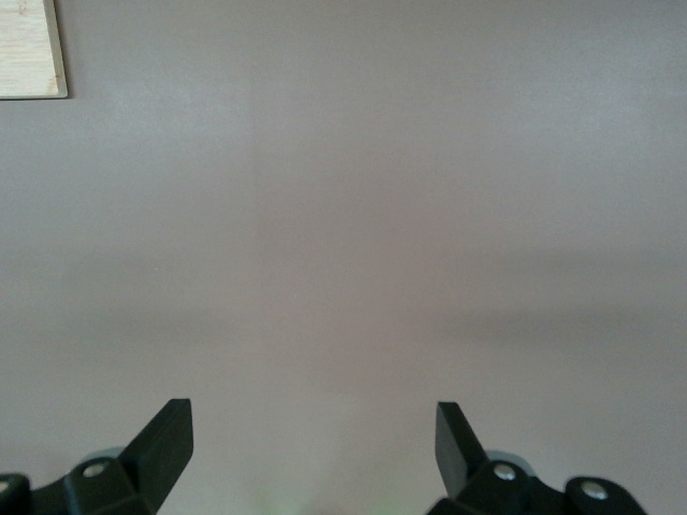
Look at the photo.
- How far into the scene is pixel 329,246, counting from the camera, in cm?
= 53.7
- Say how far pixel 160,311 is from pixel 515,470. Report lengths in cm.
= 55.9
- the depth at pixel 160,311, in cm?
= 57.3
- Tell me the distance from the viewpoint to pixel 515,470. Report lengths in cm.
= 10.2
